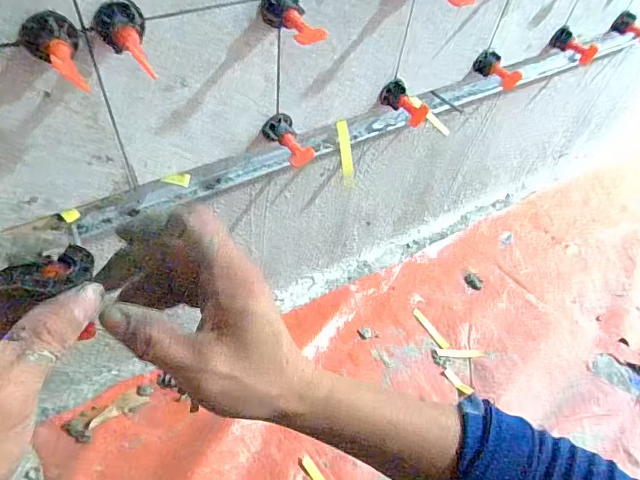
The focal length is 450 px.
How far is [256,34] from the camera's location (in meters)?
0.380

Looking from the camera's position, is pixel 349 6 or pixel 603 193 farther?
pixel 603 193

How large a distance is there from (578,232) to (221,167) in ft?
2.679

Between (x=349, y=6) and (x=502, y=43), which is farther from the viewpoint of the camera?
(x=502, y=43)

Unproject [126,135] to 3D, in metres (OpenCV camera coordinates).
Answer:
(-0.162, -0.087, 0.381)

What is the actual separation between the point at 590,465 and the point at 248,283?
0.234 meters

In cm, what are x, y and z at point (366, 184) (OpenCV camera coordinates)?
(7.0, -8.4, 68.4)

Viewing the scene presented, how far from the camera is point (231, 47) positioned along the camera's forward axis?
1.236 feet

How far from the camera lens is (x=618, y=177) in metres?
1.061

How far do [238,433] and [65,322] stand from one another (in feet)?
1.620

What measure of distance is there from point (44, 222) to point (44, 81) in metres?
0.132

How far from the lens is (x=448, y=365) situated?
743 millimetres

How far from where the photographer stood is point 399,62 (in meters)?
0.500

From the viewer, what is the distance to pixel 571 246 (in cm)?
95.0

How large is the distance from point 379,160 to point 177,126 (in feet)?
1.095

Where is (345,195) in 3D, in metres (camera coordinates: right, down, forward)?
(0.038, -0.067, 0.674)

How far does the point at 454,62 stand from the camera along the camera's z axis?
0.554 m

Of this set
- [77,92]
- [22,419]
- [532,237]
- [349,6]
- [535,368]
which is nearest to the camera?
[22,419]

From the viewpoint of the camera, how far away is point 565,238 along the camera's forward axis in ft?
3.145

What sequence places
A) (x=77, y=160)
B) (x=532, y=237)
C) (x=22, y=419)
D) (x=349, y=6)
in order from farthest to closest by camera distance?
(x=532, y=237) > (x=349, y=6) > (x=77, y=160) > (x=22, y=419)

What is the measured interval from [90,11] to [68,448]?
560 millimetres

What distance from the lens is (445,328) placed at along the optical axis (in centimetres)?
78.8

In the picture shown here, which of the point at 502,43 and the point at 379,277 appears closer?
the point at 502,43
